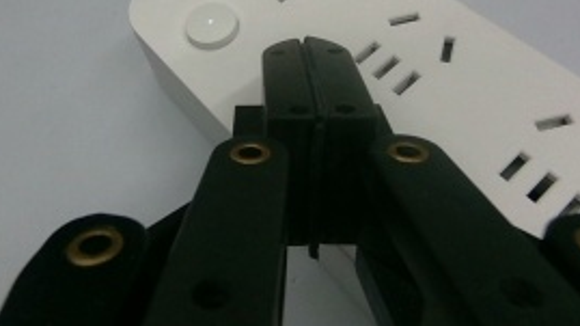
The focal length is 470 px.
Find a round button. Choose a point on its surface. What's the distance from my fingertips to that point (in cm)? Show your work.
Where the fingertips would meet: pixel (290, 83), depth ≈ 10.8 cm
Round button: pixel (210, 20), depth ≈ 12.7 cm
Ahead = object depth - fingertip depth = 12.7 - 10.8 = 1.9 cm
Right of the fingertips ≈ -2.1 cm
Down from the fingertips ≈ -1.8 cm
Total distance = √(ahead² + right² + down²) = √(1.9² + (-2.1)² + (-1.8)²) = 3.4 cm
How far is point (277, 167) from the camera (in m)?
0.072
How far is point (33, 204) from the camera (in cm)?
14.5
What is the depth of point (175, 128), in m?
0.152
